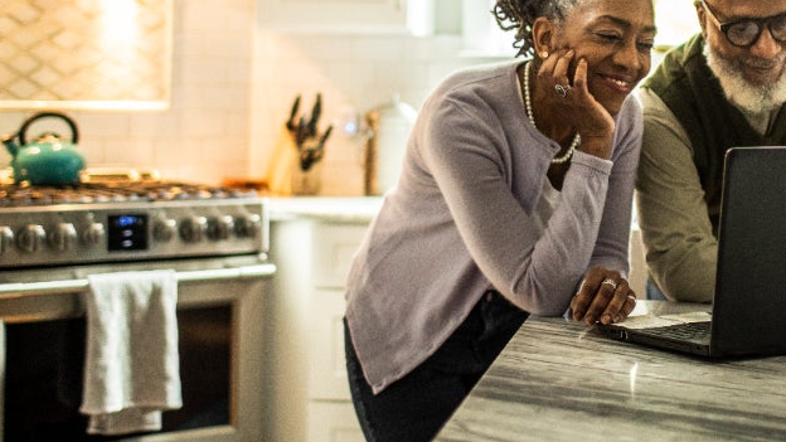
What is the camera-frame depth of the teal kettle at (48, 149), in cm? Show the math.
Edges: (1, 142), (78, 142)
Physical span across the line of sight ≈ 21.3 cm
Apparent span = 78 - 1 = 77 px
Focal length ≈ 1320 px
Distance = focal length * physical span / apparent span = 1320 * 21.3 / 77 = 365.1 cm
